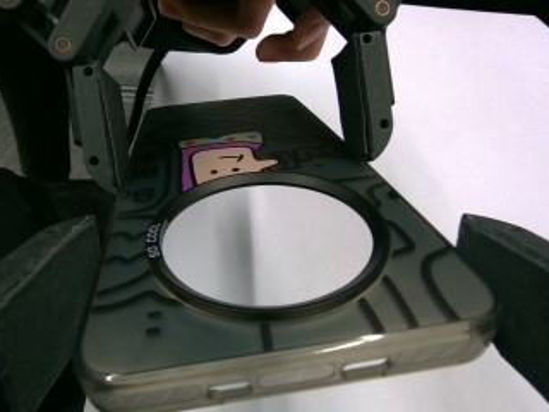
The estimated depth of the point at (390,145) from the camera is 12.3 in.
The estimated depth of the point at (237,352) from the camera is 2.5 in.
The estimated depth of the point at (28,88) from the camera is 15.0 in.
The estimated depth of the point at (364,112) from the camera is 4.8 in.
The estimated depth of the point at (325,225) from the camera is 3.8 in.
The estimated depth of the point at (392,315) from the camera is 2.7 in.
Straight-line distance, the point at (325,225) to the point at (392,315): 1.3 in.
